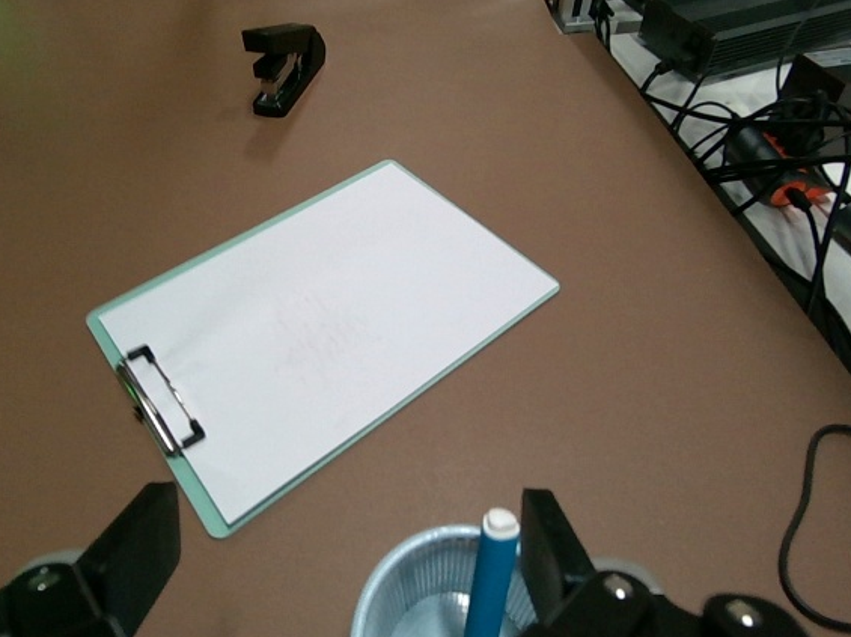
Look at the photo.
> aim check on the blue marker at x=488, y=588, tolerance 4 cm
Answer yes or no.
No
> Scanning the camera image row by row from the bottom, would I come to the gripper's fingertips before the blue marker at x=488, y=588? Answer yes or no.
No
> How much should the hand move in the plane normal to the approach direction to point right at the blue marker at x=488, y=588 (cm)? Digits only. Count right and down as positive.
(4.9, 6.8)
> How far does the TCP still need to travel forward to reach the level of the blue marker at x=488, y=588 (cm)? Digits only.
6.1
